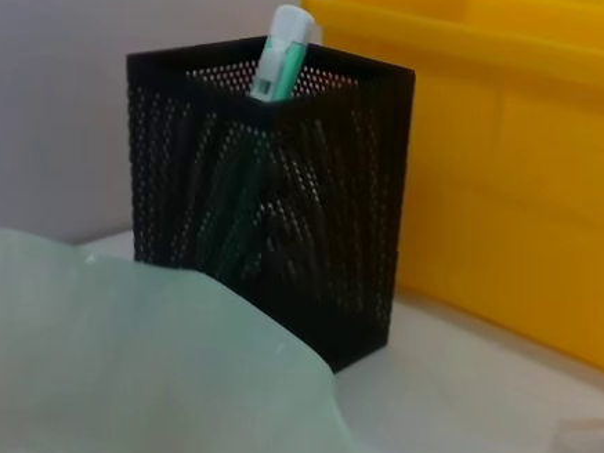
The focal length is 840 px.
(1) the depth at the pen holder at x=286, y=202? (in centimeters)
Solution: 26 cm
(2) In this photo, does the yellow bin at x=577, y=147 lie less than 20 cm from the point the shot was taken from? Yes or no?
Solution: no
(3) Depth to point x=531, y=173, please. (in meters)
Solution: 0.31 m
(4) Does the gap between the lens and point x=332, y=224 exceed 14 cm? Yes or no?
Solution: yes
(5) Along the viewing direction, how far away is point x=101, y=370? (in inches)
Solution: 10 in
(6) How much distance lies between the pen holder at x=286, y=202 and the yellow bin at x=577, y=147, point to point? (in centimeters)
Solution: 11 cm
